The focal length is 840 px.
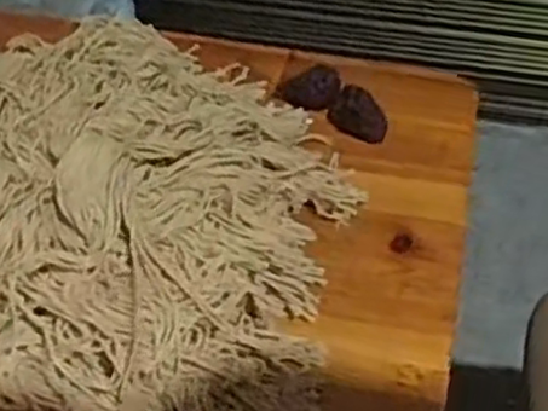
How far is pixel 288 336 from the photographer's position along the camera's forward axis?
1.475ft

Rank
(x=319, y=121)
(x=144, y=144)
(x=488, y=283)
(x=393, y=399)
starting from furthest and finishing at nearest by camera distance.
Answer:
(x=488, y=283) → (x=319, y=121) → (x=144, y=144) → (x=393, y=399)

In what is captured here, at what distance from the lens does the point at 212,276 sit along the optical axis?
0.43 metres

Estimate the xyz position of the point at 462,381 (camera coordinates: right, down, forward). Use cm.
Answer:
(27.9, 26.0, 125.2)

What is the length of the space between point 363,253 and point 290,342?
0.279 ft

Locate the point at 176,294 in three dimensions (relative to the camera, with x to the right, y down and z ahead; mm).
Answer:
(-49, 44, 418)

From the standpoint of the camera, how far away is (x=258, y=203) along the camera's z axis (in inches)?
18.86

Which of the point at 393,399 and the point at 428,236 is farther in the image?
the point at 428,236

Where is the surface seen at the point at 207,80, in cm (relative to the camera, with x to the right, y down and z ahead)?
(-4.9, -9.2, 61.5)

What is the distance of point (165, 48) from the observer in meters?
0.62

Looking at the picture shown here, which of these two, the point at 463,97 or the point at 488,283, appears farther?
the point at 488,283

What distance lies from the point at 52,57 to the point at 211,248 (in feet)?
0.74

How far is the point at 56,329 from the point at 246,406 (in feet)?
0.34

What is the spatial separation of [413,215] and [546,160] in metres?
0.98

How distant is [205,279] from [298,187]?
0.11 metres

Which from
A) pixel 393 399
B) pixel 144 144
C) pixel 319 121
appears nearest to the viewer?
pixel 393 399

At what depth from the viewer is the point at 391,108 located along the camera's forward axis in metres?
0.59

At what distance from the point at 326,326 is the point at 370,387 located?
43 millimetres

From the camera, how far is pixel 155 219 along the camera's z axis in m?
0.44

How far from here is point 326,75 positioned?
0.60 m

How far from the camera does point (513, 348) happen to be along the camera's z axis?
132.8cm

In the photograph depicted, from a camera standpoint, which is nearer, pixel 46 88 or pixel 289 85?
pixel 46 88

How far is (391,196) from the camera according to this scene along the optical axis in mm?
533
